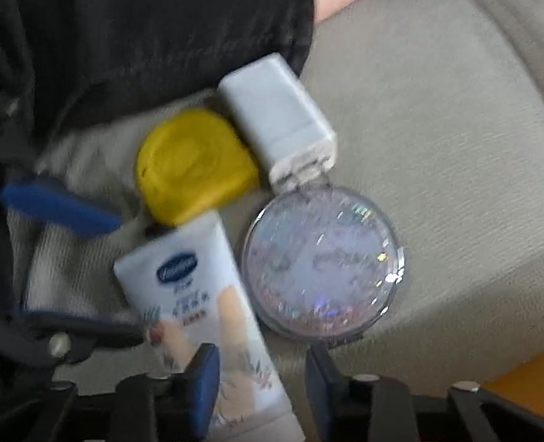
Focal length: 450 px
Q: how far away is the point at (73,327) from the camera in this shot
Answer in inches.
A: 4.8
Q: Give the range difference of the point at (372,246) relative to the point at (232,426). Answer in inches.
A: 1.4
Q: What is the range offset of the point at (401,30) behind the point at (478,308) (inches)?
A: 1.7
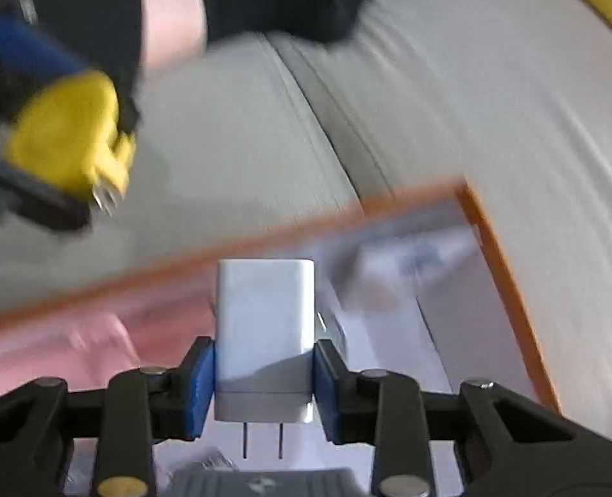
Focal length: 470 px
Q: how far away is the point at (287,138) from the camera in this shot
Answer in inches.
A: 14.7
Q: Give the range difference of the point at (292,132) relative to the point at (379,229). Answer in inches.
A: 5.0
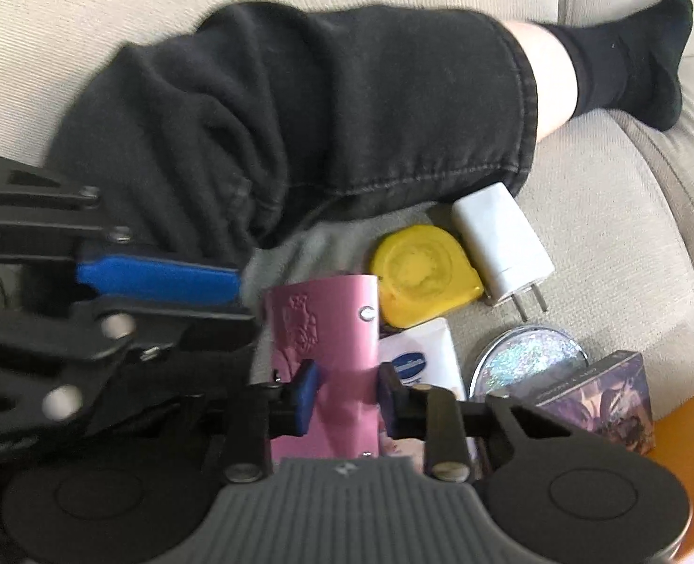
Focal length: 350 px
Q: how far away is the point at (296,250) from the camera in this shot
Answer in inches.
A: 8.0
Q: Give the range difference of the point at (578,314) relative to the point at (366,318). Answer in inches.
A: 1.4
